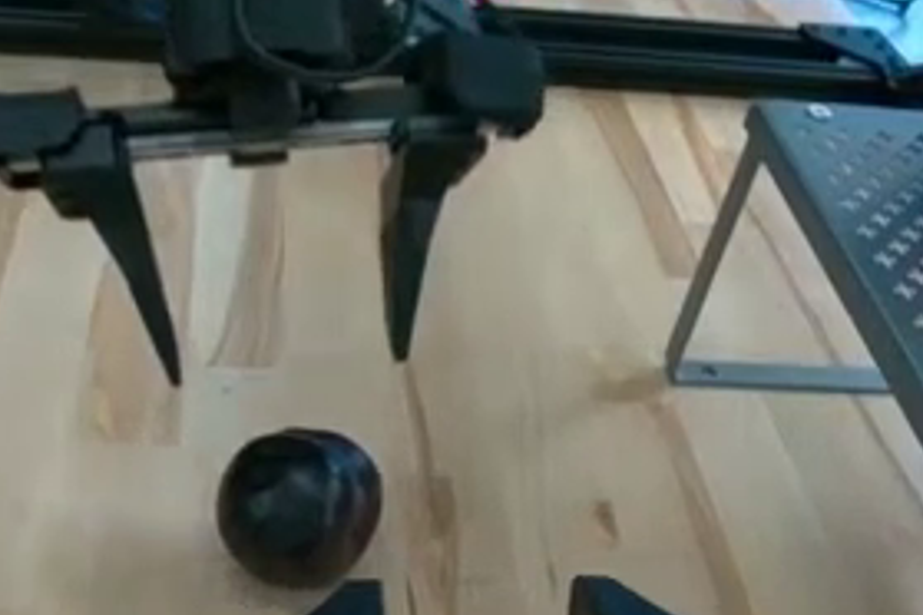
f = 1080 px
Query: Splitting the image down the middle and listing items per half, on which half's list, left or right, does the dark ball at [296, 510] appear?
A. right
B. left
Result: B. left
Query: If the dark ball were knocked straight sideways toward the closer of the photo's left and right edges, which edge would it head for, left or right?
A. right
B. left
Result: B. left
